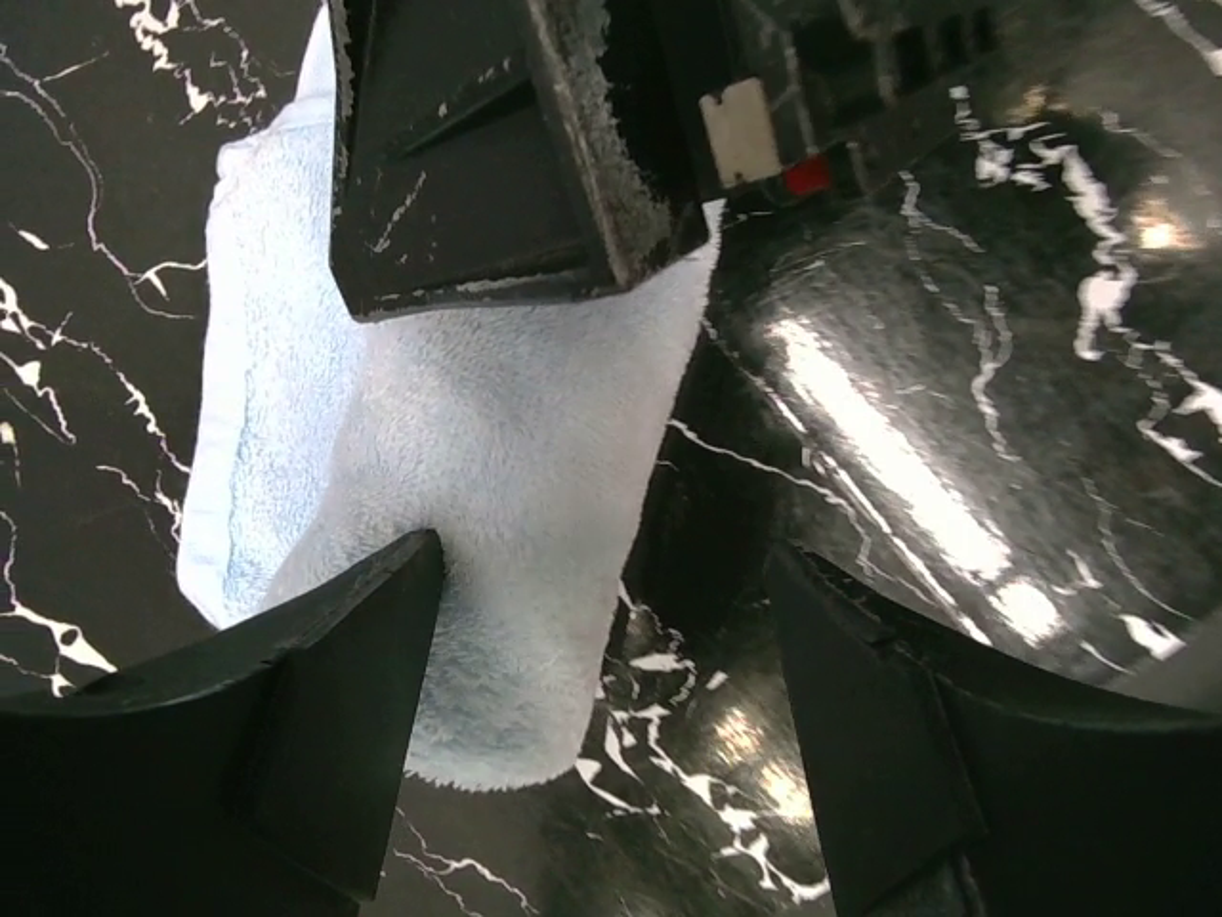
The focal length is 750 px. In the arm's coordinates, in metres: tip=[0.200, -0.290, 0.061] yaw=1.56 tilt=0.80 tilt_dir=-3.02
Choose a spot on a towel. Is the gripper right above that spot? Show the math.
Towel: at (503, 428)
Where the gripper would land: (610, 553)
Offset right in the image ≈ -0.020 m
Offset up in the image ≈ 0.027 m
Image right, in the arm's axes = (cos(yaw), sin(yaw)) = (cos(1.56), sin(1.56)) = (0.011, 1.000)
Image up, in the arm's axes = (-sin(yaw), cos(yaw)) = (-1.000, 0.011)
Move = offset right × image right + offset up × image up = -0.020 × (0.011, 1.000) + 0.027 × (-1.000, 0.011) = (-0.027, -0.020) m
New position = tip + move = (0.200, -0.290) + (-0.027, -0.020) = (0.173, -0.310) m
Length of the move = √((-0.027)² + (-0.020)²) = 0.034 m
Lined up (within 0.02 m)? 0.034 ≥ 0.02, so no
